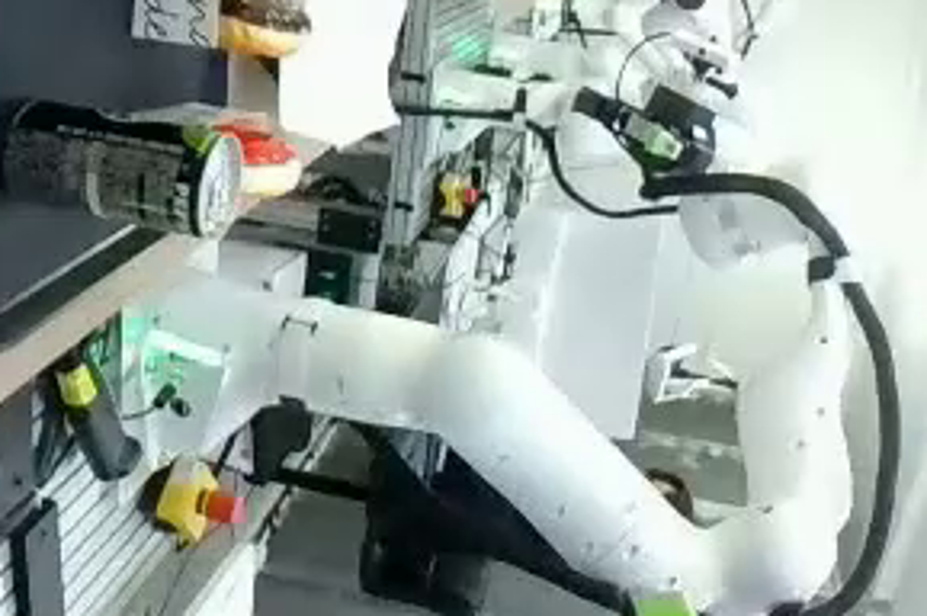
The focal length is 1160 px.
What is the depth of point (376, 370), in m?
1.139
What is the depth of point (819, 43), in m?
4.066
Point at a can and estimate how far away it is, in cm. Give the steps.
Position in the image: (152, 174)
Edges: (6, 152), (238, 185)
Apparent span = sqrt((238 - 6)^2 + (185 - 152)^2) = 234 px
Actual span ≈ 11.6 cm
Distance from the camera = focal length * actual span / apparent span = 1160 * 11.6 / 234 = 57.5 cm
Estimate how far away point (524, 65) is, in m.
3.219
